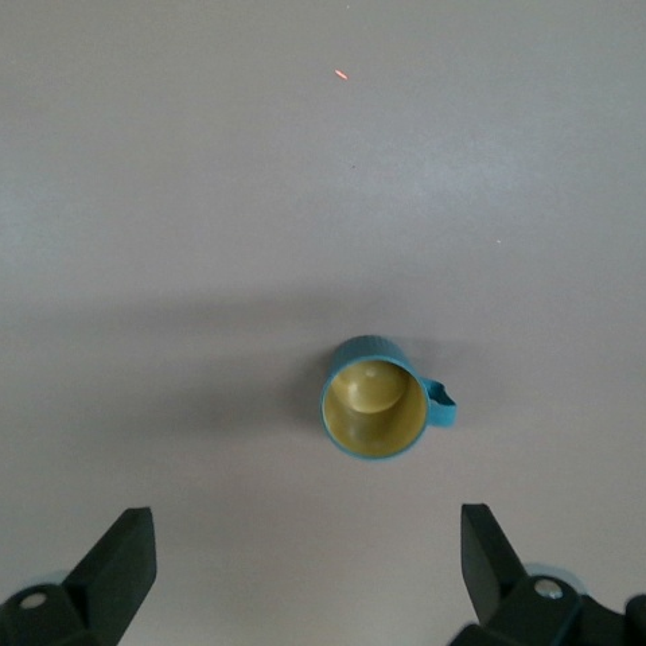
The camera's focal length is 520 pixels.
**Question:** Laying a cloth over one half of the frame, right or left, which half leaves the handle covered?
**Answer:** right

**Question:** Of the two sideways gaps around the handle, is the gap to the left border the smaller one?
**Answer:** no

